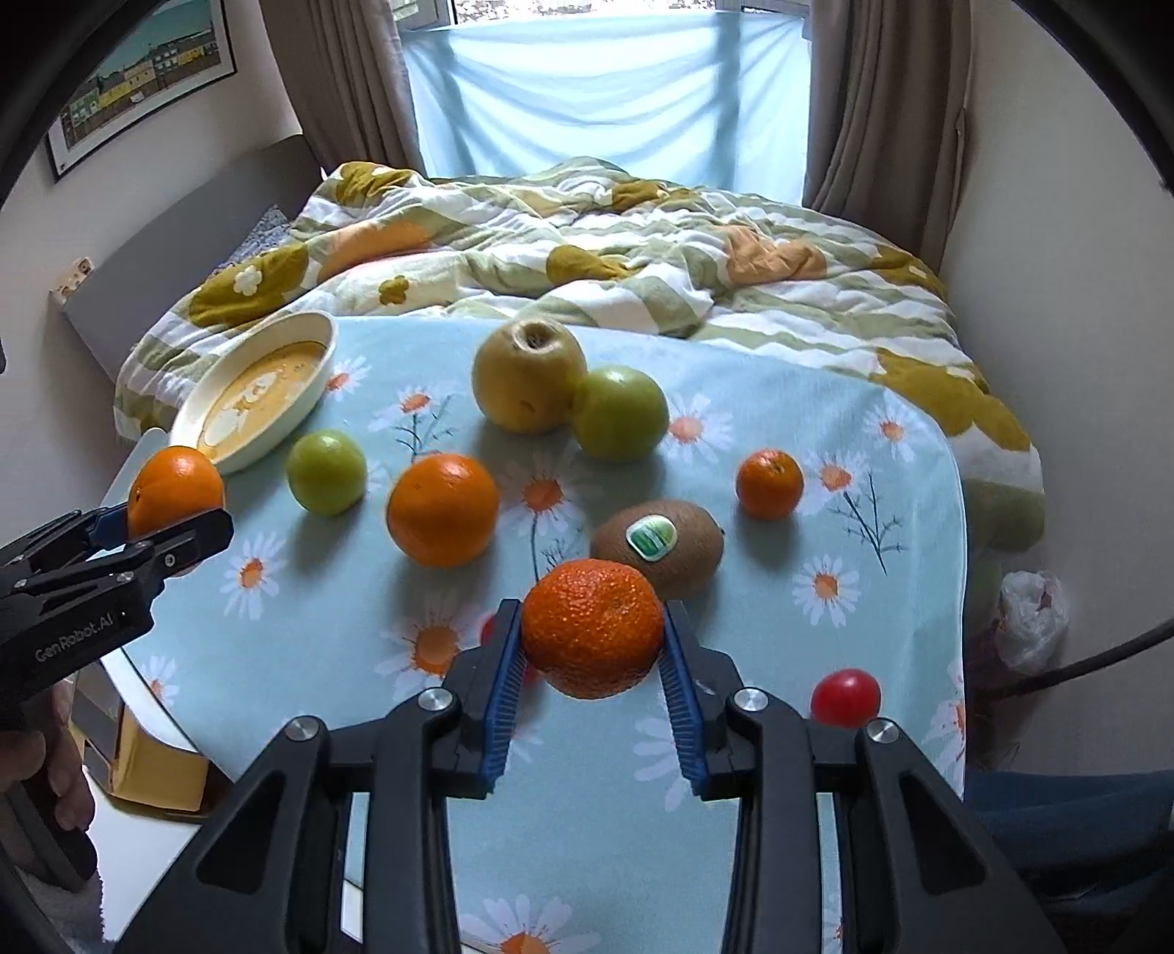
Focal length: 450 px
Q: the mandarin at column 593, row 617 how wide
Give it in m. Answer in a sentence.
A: The mandarin at column 593, row 617 is roughly 0.034 m across.
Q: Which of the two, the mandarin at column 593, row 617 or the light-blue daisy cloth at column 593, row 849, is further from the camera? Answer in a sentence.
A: Comparing the light-blue daisy cloth at column 593, row 849 and the mandarin at column 593, row 617, the more distant object is the light-blue daisy cloth.
